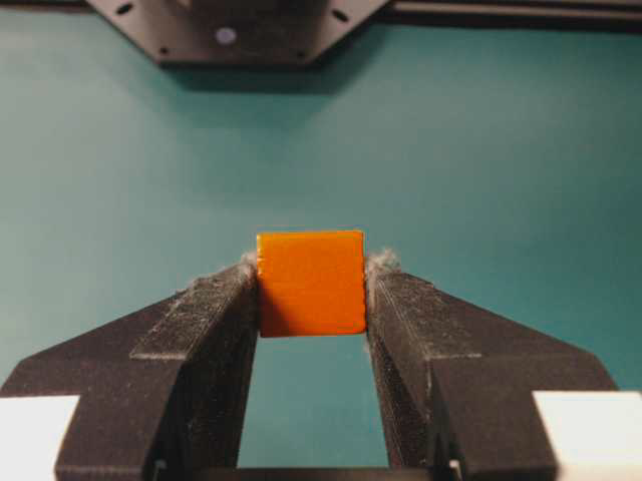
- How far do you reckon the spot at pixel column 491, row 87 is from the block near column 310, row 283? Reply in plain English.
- About 28.0 centimeters.
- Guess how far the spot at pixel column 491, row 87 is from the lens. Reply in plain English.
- The camera is 39.2 centimeters from the spot at pixel column 491, row 87.
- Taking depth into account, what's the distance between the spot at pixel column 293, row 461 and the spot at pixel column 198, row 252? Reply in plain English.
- Estimated: 11.5 centimeters.
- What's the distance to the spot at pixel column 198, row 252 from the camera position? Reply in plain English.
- Maybe 33.7 centimeters.
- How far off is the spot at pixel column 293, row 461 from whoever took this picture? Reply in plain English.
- Looks like 29.8 centimeters.
